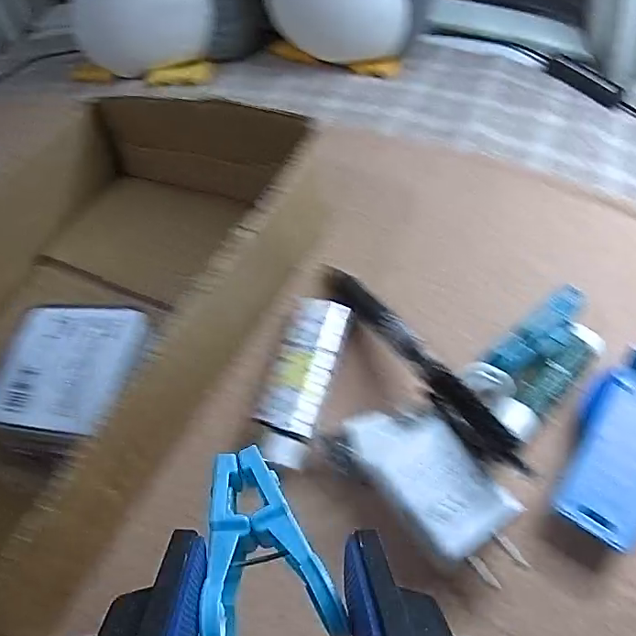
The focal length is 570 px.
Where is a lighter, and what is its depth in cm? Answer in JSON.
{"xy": [306, 369], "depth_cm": 23.9}
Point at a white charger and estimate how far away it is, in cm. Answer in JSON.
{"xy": [430, 484], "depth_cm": 19.2}
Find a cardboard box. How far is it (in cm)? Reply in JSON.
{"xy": [86, 442], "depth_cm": 17.5}
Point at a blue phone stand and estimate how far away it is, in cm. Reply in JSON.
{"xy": [629, 448], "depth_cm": 18.6}
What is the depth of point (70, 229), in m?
0.326
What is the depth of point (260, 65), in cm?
40.6
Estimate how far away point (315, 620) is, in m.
0.198
